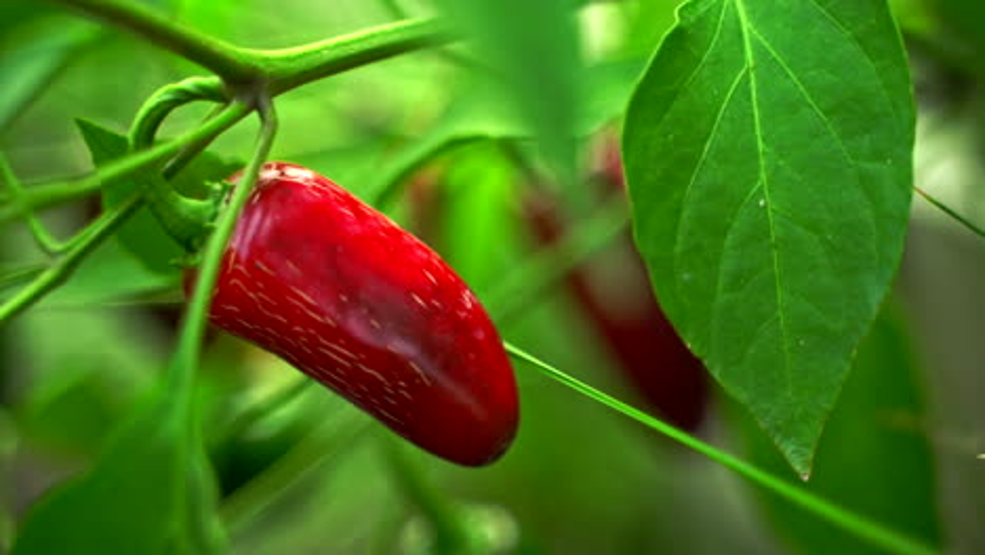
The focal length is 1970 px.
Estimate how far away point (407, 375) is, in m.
0.337
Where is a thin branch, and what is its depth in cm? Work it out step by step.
Position in the image: (348, 51)
Edges: (266, 72), (445, 28)
Size in the image = √((445 − 266)² + (72 − 28)²) = 184 px
Physical size ≈ 3.2 cm
Distance from the camera = focal length × physical size / size in the image = 1970 × 3.2 / 184 = 34.3 cm
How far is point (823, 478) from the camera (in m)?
0.482
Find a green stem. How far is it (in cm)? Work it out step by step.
Position in the image: (211, 268)
Edges: (173, 398), (270, 106)
Size in the image = √((270 − 173)² + (398 − 106)²) = 308 px
Physical size ≈ 5.0 cm
Distance from the camera = focal length × physical size / size in the image = 1970 × 5.0 / 308 = 32.0 cm
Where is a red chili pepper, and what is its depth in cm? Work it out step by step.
Position in the image: (367, 316)
Edges: (245, 211), (512, 438)
Size in the image = √((512 − 245)² + (438 − 211)²) = 350 px
Physical size ≈ 6.1 cm
Distance from the camera = focal length × physical size / size in the image = 1970 × 6.1 / 350 = 34.3 cm
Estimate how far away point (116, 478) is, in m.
0.322
